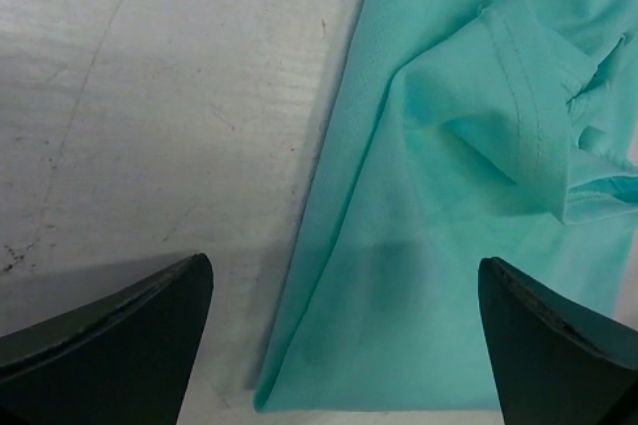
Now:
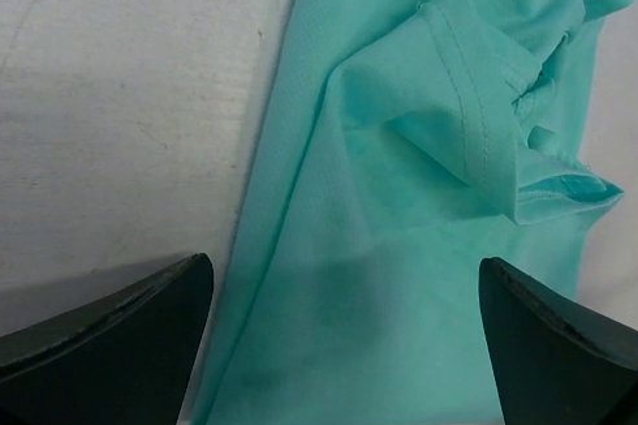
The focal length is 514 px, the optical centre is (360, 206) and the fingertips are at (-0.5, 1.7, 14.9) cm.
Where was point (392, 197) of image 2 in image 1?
[445, 192]
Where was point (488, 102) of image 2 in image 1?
[544, 107]
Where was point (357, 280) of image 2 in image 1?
[409, 269]
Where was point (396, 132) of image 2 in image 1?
[453, 132]
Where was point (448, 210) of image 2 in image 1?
[497, 207]
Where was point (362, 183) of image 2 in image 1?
[418, 178]
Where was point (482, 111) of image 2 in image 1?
[537, 116]
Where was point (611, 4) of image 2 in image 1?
out of view
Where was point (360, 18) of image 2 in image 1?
[423, 23]
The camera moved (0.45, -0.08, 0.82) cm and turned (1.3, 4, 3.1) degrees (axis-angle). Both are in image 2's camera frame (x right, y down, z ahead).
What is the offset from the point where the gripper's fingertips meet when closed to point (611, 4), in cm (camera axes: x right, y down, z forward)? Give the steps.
In image 1: out of view, so can't triangulate
Depth: about 28.0 cm
Right of the camera: about 13.8 cm
Down from the camera: about -11.1 cm
From the fingertips = (right, down, depth) - fingertips = (13.8, -11.1, 28.0) - (-0.5, 1.7, 14.9) = (14.3, -12.8, 13.1) cm
Between the fingers? no
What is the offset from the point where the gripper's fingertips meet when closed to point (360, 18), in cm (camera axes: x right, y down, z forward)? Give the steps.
In image 1: (423, 23)
Lens distortion: too large to triangulate
Depth: about 16.9 cm
Right of the camera = (x - centre x) * depth / focal length = (360 - 360) * 16.9 / 514 = 0.0 cm
Down from the camera = (y - centre y) * depth / focal length = (18 - 206) * 16.9 / 514 = -6.2 cm
From the fingertips = (right, down, depth) - fingertips = (0.0, -6.2, 16.9) - (-0.5, 1.7, 14.9) = (0.5, -7.9, 2.0) cm
Between the fingers? no
